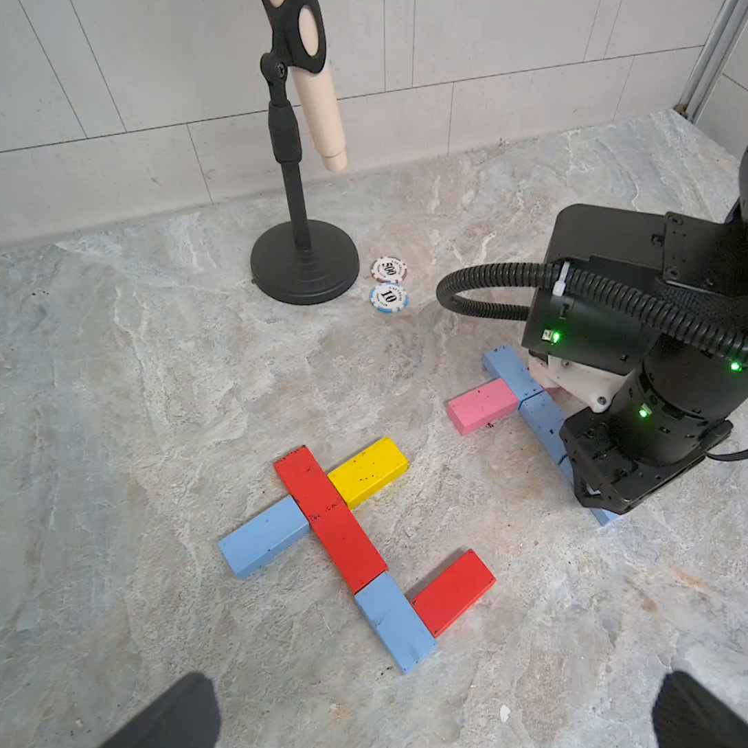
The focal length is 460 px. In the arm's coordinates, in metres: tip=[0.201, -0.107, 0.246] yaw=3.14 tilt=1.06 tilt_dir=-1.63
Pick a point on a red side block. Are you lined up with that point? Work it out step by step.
Red side block: pixel (459, 587)
Going straight down, the gripper lands at: (403, 729)
Error right in the picture ~ 0.037 m
Error up in the picture ~ 0.081 m
Picture right, in the arm's axes = (cos(yaw), sin(yaw)) = (cos(3.14), sin(3.14)) = (-1.000, 0.002)
Picture up, in the arm's axes = (-sin(yaw), cos(yaw)) = (-0.002, -1.000)
Move = error right * picture right + error up * picture up = 0.037 * (-1.000, 0.002) + 0.081 * (-0.002, -1.000) = (-0.037, -0.081) m
Target = tip + move = (0.201, -0.107) + (-0.037, -0.081) = (0.164, -0.188) m
Length of the move = sqrt((-0.037)**2 + (-0.081)**2) = 0.089 m
Lined up (within 0.02 m)? 0.089 >= 0.02, so no
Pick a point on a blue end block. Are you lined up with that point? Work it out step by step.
Blue end block: pixel (404, 633)
Going straight down, the gripper lands at: (403, 729)
Error right in the picture ~ -0.002 m
Error up in the picture ~ 0.052 m
Picture right, in the arm's axes = (cos(yaw), sin(yaw)) = (cos(3.14), sin(3.14)) = (-1.000, 0.002)
Picture up, in the arm's axes = (-sin(yaw), cos(yaw)) = (-0.002, -1.000)
Move = error right * picture right + error up * picture up = -0.002 * (-1.000, 0.002) + 0.052 * (-0.002, -1.000) = (0.002, -0.052) m
Target = tip + move = (0.201, -0.107) + (0.002, -0.052) = (0.203, -0.159) m
Length of the move = sqrt(0.002**2 + (-0.052)**2) = 0.052 m
Lined up (within 0.02 m)? 0.052 >= 0.02, so no
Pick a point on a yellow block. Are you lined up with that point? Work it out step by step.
Yellow block: pixel (376, 467)
Going straight down, the gripper lands at: (403, 729)
Error right in the picture ~ -0.029 m
Error up in the picture ~ 0.170 m
Picture right, in the arm's axes = (cos(yaw), sin(yaw)) = (cos(3.14), sin(3.14)) = (-1.000, 0.002)
Picture up, in the arm's axes = (-sin(yaw), cos(yaw)) = (-0.002, -1.000)
Move = error right * picture right + error up * picture up = -0.029 * (-1.000, 0.002) + 0.170 * (-0.002, -1.000) = (0.029, -0.170) m
Target = tip + move = (0.201, -0.107) + (0.029, -0.170) = (0.230, -0.277) m
Length of the move = sqrt(0.029**2 + (-0.170)**2) = 0.172 m
Lined up (within 0.02 m)? 0.172 >= 0.02, so no
